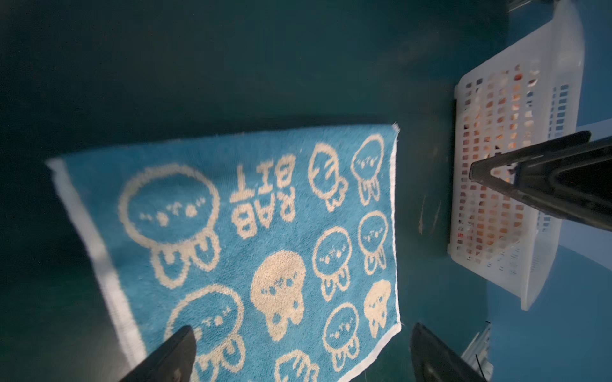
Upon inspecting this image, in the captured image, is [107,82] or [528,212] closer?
[107,82]

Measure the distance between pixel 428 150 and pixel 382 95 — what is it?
11.7cm

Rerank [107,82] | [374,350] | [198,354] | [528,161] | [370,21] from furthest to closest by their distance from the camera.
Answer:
[374,350] > [370,21] > [528,161] > [198,354] > [107,82]

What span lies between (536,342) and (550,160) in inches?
22.74

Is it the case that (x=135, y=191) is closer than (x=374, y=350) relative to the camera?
Yes

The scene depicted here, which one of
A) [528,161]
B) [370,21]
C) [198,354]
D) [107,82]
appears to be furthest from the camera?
[370,21]

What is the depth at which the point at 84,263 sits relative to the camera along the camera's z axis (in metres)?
0.11

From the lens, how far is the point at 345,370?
23.5cm

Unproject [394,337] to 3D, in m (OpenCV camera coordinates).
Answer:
(0.127, 0.181, 0.298)

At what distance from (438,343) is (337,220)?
0.13m

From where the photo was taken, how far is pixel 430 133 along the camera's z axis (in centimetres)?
29.3

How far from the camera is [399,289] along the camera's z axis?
0.958 feet

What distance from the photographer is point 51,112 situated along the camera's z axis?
0.10 metres

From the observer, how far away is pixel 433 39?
10.75 inches

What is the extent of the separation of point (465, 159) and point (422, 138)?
0.302ft

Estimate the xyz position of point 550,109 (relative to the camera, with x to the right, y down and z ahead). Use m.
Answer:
(0.265, -0.089, 0.229)

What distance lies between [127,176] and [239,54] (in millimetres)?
99

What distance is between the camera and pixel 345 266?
0.22 m

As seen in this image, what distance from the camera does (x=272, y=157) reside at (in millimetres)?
159

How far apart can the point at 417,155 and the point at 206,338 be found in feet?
0.95

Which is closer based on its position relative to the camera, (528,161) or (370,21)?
(528,161)

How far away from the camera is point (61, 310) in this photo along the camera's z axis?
0.11 m

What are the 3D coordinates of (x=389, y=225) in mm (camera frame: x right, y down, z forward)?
(101, 30, 251)
